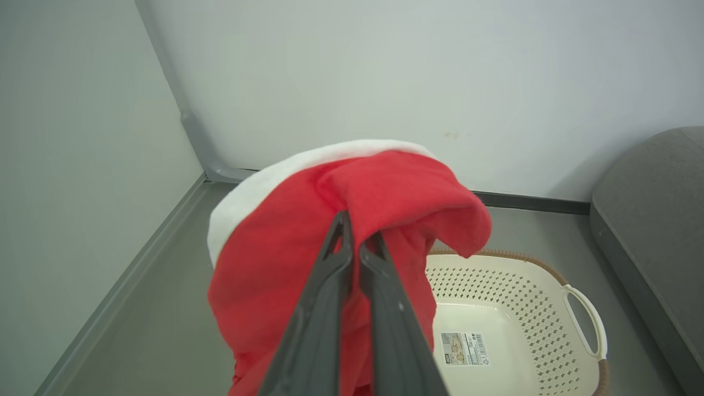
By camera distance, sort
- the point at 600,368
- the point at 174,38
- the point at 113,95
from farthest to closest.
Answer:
1. the point at 174,38
2. the point at 113,95
3. the point at 600,368

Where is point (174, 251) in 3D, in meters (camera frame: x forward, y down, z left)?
(0.633, 0.096, 0.426)

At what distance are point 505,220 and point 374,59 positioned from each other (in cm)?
53.7

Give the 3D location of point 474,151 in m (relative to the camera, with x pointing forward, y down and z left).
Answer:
(0.654, -0.145, -0.297)

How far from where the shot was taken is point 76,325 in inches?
16.58

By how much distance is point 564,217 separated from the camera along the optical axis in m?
0.745

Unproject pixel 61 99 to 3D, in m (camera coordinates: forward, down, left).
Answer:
(0.368, -0.165, 0.428)

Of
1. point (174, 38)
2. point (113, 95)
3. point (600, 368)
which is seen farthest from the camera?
point (174, 38)

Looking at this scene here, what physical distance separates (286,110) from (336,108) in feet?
0.405

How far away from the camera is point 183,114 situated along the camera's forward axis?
627mm

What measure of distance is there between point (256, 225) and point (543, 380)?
1.840 ft

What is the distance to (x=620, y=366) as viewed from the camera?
0.487 metres

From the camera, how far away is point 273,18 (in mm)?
502

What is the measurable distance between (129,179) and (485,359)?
0.758m

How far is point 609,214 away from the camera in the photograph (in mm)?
587

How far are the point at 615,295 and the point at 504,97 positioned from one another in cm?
51.7

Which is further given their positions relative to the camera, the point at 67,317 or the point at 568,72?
the point at 568,72

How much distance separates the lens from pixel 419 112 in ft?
1.973

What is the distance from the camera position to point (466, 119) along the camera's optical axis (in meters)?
0.600

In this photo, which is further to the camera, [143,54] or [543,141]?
[543,141]

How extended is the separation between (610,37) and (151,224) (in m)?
0.966

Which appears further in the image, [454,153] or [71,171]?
[454,153]

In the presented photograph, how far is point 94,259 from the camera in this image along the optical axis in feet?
1.471
